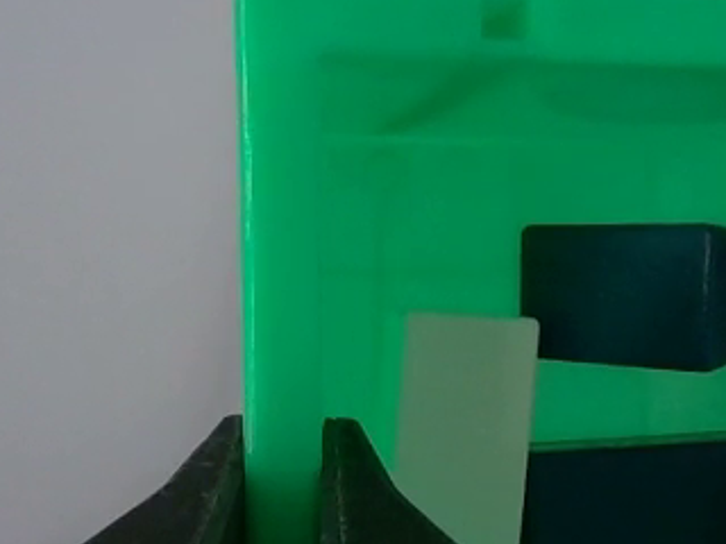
**Question:** How far back from the lens is the surface at (x=298, y=524)? A rough figure will do. Reply in plain English.
**Answer:** The surface at (x=298, y=524) sits about 12 cm away.

**Question:** Along the viewing direction, how far away is the surface at (x=62, y=427)? A rough figure will do. Reply in plain English.
**Answer:** The surface at (x=62, y=427) sits about 60 cm away.

**Question:** Identify whichever of the surface at (x=232, y=395) and the surface at (x=418, y=41) lies farther from the camera. Reply in plain English.
**Answer:** The surface at (x=232, y=395) lies farther out.

**Question:** Now determine: the surface at (x=62, y=5) or the surface at (x=284, y=452), which is farther from the camera? Reply in plain English.
**Answer:** The surface at (x=62, y=5) lies farther out.

**Question:** Need depth of the surface at (x=559, y=384) from the camera. A rough figure will do. Reply in plain English.
**Answer:** Somewhere near 21 cm.

**Question:** I'm wondering how far the surface at (x=62, y=5) is from the surface at (x=232, y=395). A rough figure will do. Reply in plain English.
**Answer:** Around 30 cm.

**Question:** Compute the norm of the vector from the surface at (x=559, y=384) to the surface at (x=62, y=427). A rough figure will do. Reply in plain English.
**Answer:** Somewhere around 47 cm.

